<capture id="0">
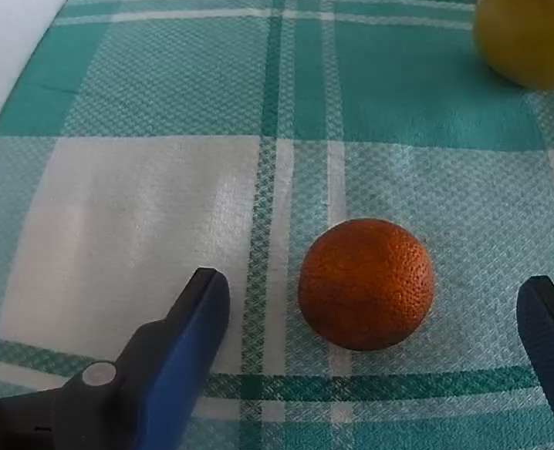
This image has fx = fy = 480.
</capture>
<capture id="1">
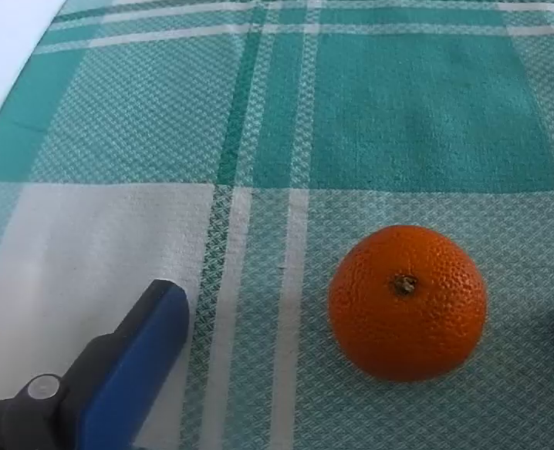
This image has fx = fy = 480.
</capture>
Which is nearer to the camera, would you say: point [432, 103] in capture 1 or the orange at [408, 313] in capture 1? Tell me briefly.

Should be the orange at [408, 313] in capture 1.

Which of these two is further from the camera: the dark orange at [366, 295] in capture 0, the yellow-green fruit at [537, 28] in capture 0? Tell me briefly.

That's the yellow-green fruit.

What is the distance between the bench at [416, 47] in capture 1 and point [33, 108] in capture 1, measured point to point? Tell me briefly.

approx 154 mm

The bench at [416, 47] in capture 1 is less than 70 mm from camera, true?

No.

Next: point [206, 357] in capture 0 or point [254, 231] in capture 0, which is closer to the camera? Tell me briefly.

Point [206, 357] in capture 0.

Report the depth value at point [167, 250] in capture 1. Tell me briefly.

It's 132 mm away.

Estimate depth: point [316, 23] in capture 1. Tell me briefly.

Around 171 mm.

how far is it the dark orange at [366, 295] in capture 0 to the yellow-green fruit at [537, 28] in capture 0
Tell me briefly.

roughly 110 mm

